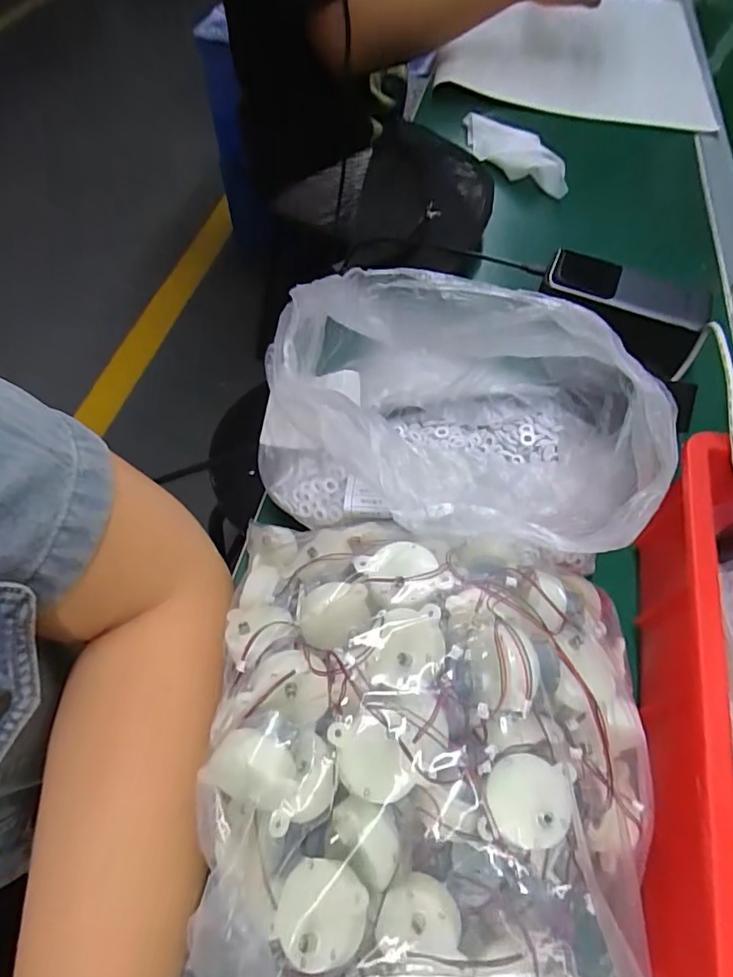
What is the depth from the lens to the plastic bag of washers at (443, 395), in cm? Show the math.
Edges: (268, 387), (677, 431)
Real size across the view ~ 21.9 cm
Size in pixels = sqrt((677 - 268)**2 + (431 - 387)**2) = 411 px
Focal length ~ 520 px
Depth = focal length * real size / size in pixels = 520 * 21.9 / 411 = 27.7 cm
